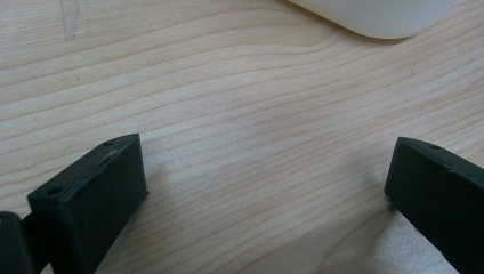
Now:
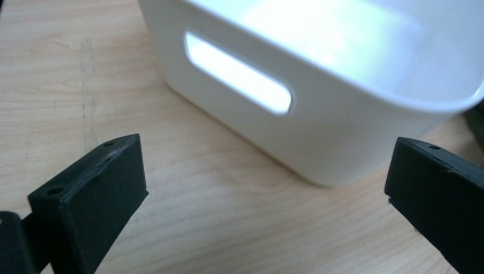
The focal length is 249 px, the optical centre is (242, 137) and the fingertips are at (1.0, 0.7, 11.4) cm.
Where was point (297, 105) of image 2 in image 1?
out of view
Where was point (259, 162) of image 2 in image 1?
[290, 20]
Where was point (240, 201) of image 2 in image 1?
[266, 61]
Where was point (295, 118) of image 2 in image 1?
out of view
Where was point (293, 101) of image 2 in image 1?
out of view
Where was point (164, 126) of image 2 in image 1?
out of view
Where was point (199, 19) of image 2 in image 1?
out of view
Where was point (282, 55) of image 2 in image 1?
out of view
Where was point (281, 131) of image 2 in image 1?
out of view
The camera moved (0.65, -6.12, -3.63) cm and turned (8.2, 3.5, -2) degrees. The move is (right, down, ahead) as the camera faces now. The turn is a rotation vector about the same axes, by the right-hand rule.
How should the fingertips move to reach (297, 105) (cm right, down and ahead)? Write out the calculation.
Match in image 1: out of view, so can't triangulate
Depth by eye ≈ 12.0 cm
Right of the camera = (x - centre x) · depth / focal length = (297 - 242) · 12.0 / 249 = 2.7 cm
Down from the camera = (y - centre y) · depth / focal length = (105 - 137) · 12.0 / 249 = -1.5 cm
From the fingertips = (right, down, depth) - fingertips = (2.7, -1.5, 12.0) - (1.0, 0.7, 11.4) = (1.7, -2.2, 0.6) cm
Between the fingers? no
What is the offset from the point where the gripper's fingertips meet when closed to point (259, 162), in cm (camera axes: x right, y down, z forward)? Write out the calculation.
Match in image 1: (290, 20)
Lens distortion: small
Without the rotation = (290, 20) rotated by (-8.2, -3.5, 2) degrees = (275, 63)
Shift in y = 63 - 162 = -99 px
Pixels from centre = 63 - 137 = -74 px
Depth = (focal length · move down - pixels from centre · move ahead) / shift = (249 · (-6.12) - (-74) · (-3.63)) / (-99) = (-1523.88 - 268.62) / (-99) = -1792.5 / (-99) = 18.1 cm
Right of the camera = (x - centre x) · depth / focal length = (259 - 242) · 18.1 / 249 = 1.2 cm
Down from the camera = (y - centre y) · depth / focal length = (162 - 137) · 18.1 / 249 = 1.8 cm
From the fingertips = (right, down, depth) - fingertips = (1.2, 1.8, 18.1) - (1.0, 0.7, 11.4) = (0.2, 1.1, 6.7) cm
Between the fingers? no
